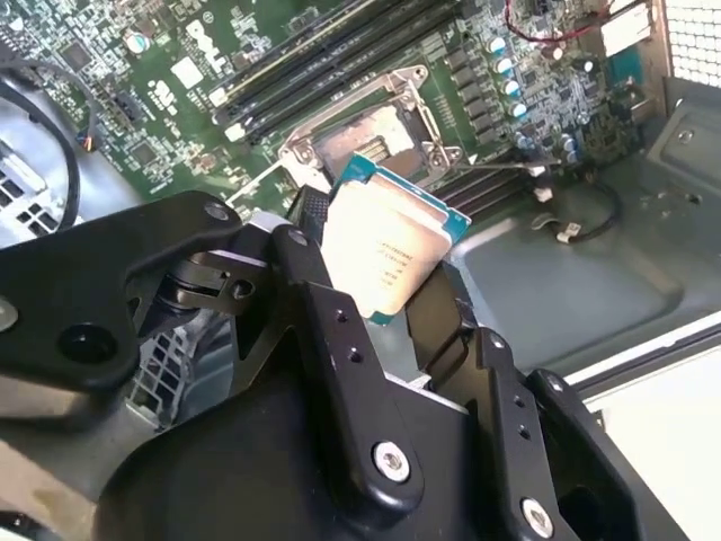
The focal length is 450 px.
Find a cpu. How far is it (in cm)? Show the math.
Pixel: (390, 242)
Opposite edges: (327, 213), (428, 275)
Size in the image = sqrt((428 - 327)**2 + (275 - 213)**2) = 119 px
Physical size ~ 4.0 cm
Depth = focal length * physical size / size in the image = 450 * 4.0 / 119 = 15.1 cm
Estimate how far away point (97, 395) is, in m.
0.057
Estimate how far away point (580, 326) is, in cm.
22.8
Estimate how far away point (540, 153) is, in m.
0.282
